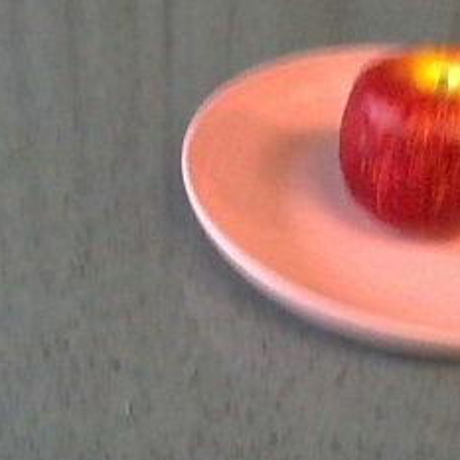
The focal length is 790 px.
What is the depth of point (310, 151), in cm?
36.2
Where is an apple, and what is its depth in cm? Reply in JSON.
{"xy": [437, 117], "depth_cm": 27.2}
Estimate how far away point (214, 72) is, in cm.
43.1
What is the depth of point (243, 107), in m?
0.359
